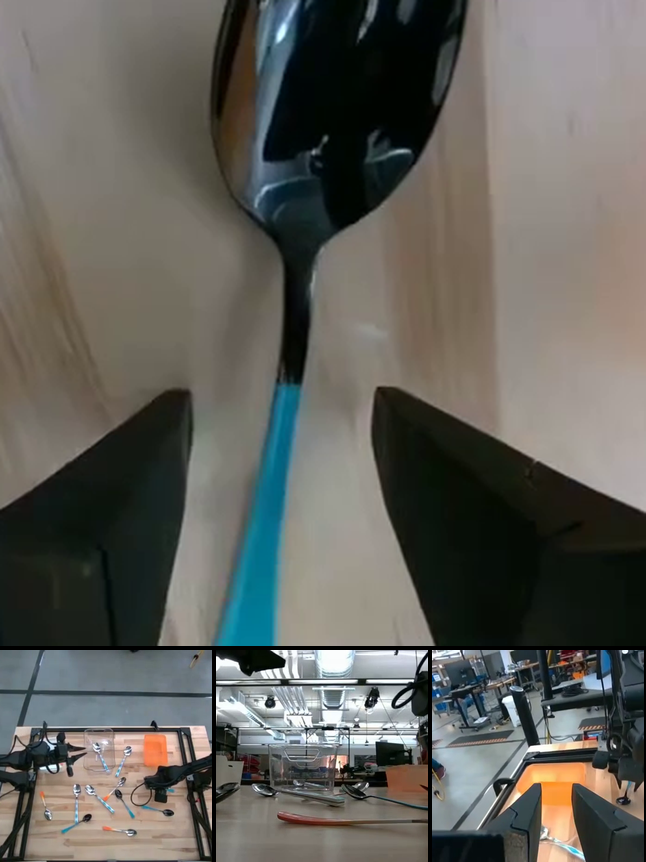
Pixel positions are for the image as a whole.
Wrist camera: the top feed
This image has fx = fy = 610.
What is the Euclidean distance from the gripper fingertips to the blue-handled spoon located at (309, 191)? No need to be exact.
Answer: The blue-handled spoon located at (309, 191) sits 4 cm from the gripper's fingertips.
